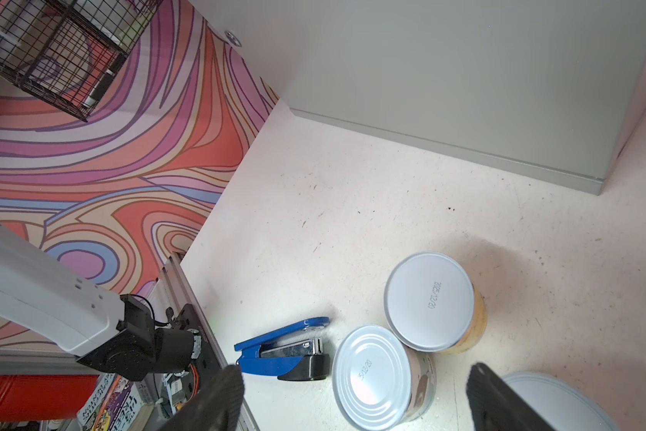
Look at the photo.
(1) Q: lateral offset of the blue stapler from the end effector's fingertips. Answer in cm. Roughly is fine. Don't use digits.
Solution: Left by nine centimetres
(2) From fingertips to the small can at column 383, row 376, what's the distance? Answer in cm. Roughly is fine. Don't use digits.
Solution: Thirteen centimetres
